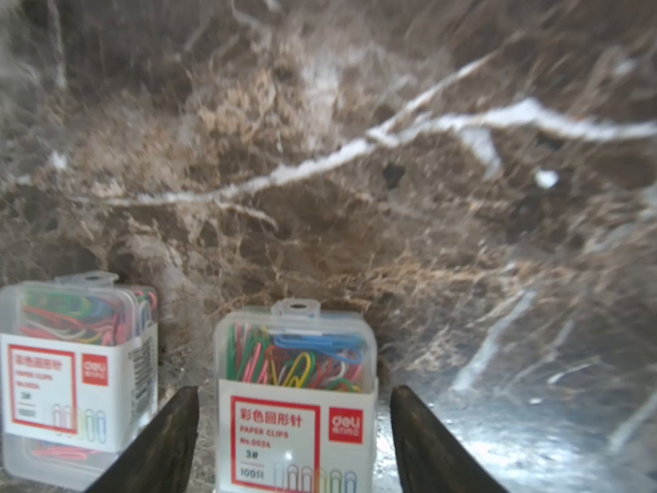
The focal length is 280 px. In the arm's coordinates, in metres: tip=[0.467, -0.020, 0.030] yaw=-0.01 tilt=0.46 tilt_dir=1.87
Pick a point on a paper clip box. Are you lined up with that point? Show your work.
Paper clip box: pixel (297, 426)
Going straight down, the gripper lands at: (293, 402)
Error right in the image: about 0.003 m
Error up in the image: about -0.001 m
Image right, in the arm's axes = (cos(yaw), sin(yaw)) = (cos(-0.01), sin(-0.01)) = (1.000, -0.010)
Image up, in the arm's axes = (-sin(yaw), cos(yaw)) = (0.010, 1.000)
Move = error right * image right + error up * image up = 0.003 * (1.000, -0.010) + (-0.001) * (0.010, 1.000) = (0.003, -0.001) m
Goal = tip + move = (0.467, -0.020) + (0.003, -0.001) = (0.470, -0.021) m
Distance to move = sqrt(0.003^2 + (-0.001)^2) = 0.003 m
Lined up (within 0.02 m)? 0.003 < 0.02, so yes
